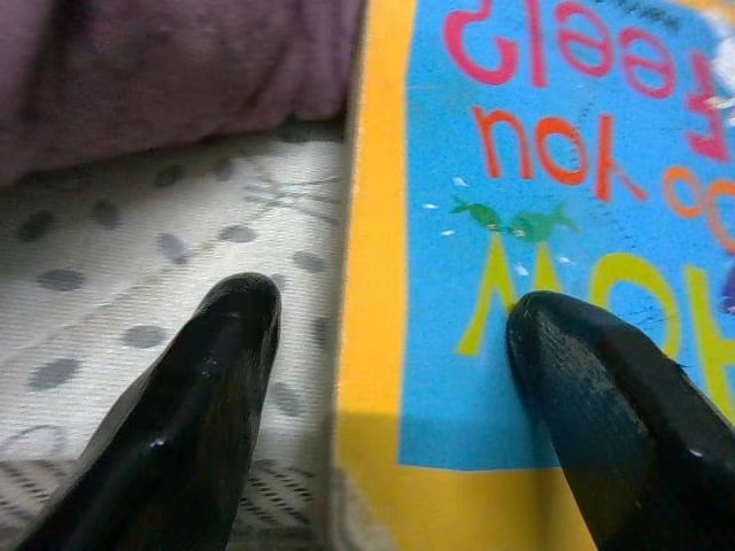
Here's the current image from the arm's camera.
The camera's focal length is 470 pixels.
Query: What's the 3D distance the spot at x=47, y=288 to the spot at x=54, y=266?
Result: 0.5 centimeters.
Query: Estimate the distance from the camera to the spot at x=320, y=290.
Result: 11.6 centimeters.
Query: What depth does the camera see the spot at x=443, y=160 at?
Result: 11.5 centimeters.
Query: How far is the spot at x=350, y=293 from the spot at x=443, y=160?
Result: 4.4 centimeters.
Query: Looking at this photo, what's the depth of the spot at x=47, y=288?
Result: 10.1 centimeters.
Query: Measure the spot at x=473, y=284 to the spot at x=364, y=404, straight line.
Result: 3.7 centimeters.
